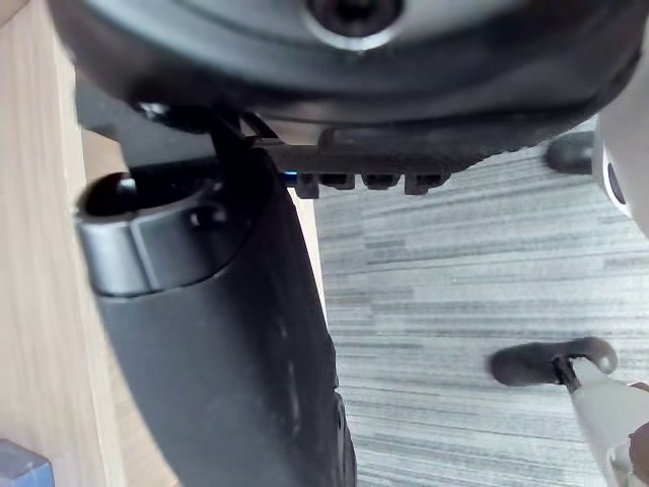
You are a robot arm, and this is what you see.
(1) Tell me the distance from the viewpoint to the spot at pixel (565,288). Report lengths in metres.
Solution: 0.542
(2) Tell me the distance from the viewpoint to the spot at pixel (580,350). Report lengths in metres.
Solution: 0.530
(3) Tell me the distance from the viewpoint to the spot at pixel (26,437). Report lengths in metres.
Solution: 0.346
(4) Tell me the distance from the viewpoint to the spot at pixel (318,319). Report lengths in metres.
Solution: 0.077
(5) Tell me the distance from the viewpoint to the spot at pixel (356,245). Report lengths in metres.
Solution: 0.718
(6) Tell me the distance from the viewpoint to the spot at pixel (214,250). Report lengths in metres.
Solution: 0.047
